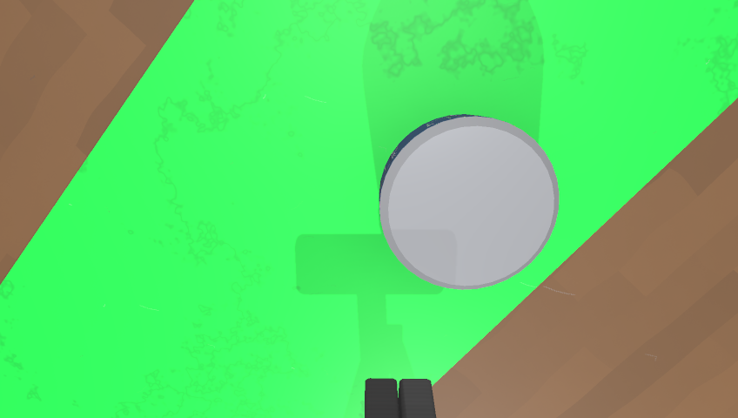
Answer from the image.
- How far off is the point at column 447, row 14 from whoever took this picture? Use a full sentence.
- The range from the camera to the point at column 447, row 14 is 8.1 inches.
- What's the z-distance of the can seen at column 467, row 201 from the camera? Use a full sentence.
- Relative to the camera, the can seen at column 467, row 201 sits at a depth of 7.6 inches.
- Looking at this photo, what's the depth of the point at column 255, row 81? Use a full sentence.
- The z-distance from the camera to the point at column 255, row 81 is 8.5 inches.
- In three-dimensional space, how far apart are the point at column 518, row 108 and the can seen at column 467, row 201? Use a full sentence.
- The vector from the point at column 518, row 108 to the can seen at column 467, row 201 has a length of 2.5 inches.
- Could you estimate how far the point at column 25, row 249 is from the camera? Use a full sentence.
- Relative to the camera, the point at column 25, row 249 sits at a depth of 9.5 inches.
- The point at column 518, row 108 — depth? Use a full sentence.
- Measured from the camera, the point at column 518, row 108 is 8.5 inches away.
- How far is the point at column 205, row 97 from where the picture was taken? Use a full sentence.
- The image puts the point at column 205, row 97 at a depth of 8.6 inches.
